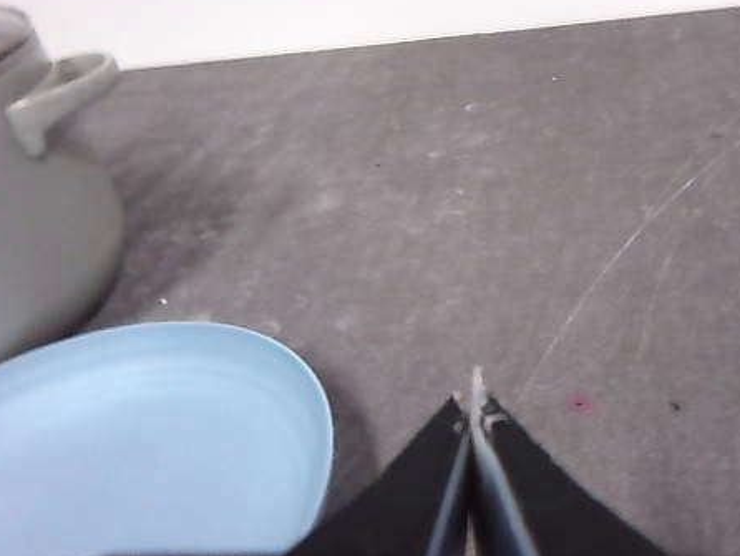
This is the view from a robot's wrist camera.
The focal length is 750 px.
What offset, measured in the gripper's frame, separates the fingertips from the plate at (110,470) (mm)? left 143, down 109 and forward 133
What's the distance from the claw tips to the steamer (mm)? 288
